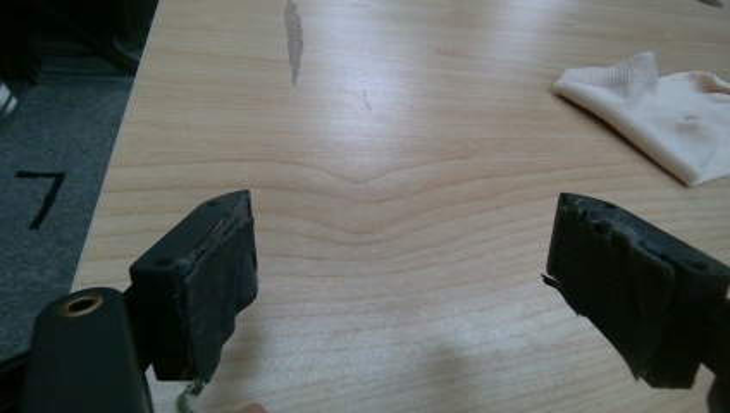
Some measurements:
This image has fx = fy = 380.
Prompt: In this image, which is closer: point (x=62, y=57) or point (x=524, y=376)?
Response: point (x=524, y=376)

Prompt: In this image, which is closer: point (x=267, y=190) or point (x=2, y=224)?
Response: point (x=267, y=190)

Prompt: What distance is point (x=603, y=283) from the camera at in centimeters? Leave out the unit.
Response: 7.8

Prompt: What's the distance to point (x=594, y=236) from the camera position in centimeters? Leave out the unit.
Response: 8.0

Prompt: how far away is point (x=625, y=233) from the camera in this shot
Measure in centimeters. Leave out the unit.
Response: 7.3

Prompt: Now find how far point (x=603, y=283) is from point (x=2, y=224). Measure in centimeters. Leave out the unit.
Response: 104.3

